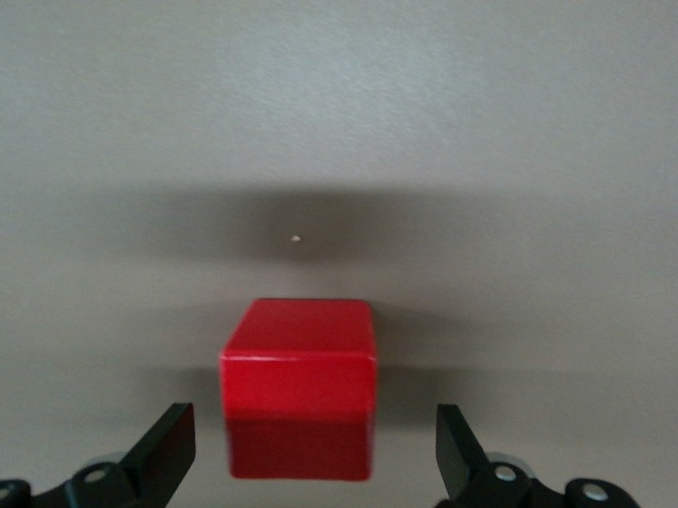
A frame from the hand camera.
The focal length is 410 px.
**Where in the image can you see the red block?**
column 300, row 386

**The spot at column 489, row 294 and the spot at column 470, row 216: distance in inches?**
1.4 in.

